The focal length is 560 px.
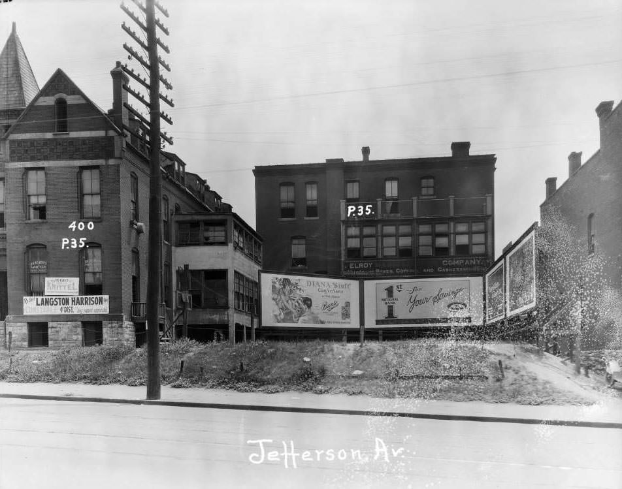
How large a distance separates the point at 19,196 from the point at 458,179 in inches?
519

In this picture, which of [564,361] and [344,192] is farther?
[344,192]

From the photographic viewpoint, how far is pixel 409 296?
2080 cm

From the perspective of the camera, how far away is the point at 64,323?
14680 millimetres

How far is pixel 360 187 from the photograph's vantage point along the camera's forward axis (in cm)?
1872

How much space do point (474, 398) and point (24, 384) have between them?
11.9 m

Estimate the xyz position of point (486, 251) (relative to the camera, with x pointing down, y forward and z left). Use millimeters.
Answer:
(257, 20109, -6262)

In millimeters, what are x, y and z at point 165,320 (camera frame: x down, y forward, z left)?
(2460, 18281, 4718)

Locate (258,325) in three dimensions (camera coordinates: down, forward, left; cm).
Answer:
(284, 1978, 185)

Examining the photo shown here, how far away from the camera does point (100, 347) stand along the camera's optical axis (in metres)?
15.5

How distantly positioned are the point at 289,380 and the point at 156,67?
8.68 meters

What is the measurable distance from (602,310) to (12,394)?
14.1 meters

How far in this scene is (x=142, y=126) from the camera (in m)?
14.5

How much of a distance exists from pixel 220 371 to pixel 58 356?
4.34 m

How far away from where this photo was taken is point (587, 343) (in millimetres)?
12602

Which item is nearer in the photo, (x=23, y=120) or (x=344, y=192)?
(x=23, y=120)

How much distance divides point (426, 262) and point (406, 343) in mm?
4524

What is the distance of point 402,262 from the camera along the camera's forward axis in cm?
2127

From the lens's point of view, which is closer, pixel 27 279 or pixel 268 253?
pixel 27 279

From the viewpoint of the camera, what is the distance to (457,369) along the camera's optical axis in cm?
1466

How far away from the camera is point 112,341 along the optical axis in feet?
51.6
